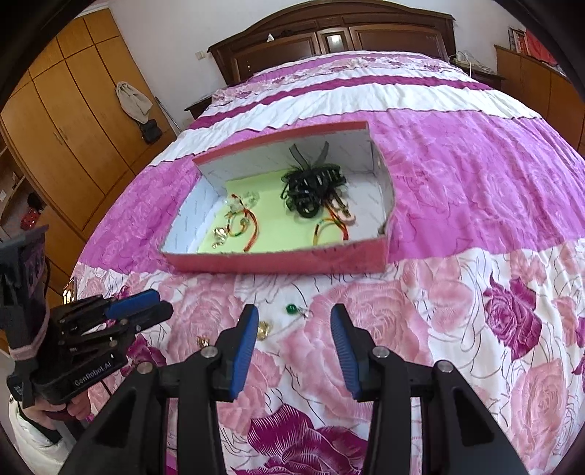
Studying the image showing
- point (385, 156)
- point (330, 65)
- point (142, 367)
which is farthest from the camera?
point (330, 65)

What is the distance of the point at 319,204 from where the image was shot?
255 millimetres

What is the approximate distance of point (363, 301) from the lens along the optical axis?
189mm

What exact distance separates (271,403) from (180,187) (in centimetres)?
43.0

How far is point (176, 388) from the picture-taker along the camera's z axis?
0.205 ft

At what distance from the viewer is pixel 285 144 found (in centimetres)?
27.1

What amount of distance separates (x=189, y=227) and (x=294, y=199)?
169 mm

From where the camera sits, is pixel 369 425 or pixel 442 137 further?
pixel 442 137

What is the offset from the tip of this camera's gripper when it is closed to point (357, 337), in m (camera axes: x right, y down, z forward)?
(0.026, -0.001, -0.041)

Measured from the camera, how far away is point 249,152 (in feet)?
0.960

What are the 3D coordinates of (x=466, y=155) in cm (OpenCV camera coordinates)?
(27.7, -15.8, 25.2)

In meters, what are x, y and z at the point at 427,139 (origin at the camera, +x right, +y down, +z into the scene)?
(0.226, -0.193, 0.291)

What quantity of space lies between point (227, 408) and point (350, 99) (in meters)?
0.698

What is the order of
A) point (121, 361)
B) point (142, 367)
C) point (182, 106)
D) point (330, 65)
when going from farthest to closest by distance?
point (182, 106)
point (330, 65)
point (121, 361)
point (142, 367)

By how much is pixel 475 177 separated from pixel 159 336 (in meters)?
0.476

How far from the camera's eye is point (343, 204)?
0.246 meters

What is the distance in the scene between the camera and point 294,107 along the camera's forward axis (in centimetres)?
54.3

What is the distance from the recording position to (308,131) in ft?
0.812

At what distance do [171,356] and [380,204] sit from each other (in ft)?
0.982

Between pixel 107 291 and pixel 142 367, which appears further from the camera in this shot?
pixel 107 291

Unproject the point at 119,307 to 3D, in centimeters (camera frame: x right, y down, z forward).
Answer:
(-15.9, 4.8, 15.6)

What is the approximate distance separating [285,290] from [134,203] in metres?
0.540

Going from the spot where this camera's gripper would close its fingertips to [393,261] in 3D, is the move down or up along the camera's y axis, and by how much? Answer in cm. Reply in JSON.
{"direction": "up", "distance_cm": 3.0}

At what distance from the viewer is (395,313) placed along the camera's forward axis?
17.0 centimetres

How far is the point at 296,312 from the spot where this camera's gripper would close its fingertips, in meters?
0.076

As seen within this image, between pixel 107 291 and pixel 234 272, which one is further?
pixel 107 291

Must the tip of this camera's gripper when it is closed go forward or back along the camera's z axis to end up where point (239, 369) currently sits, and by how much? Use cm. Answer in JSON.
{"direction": "back", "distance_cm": 5.4}
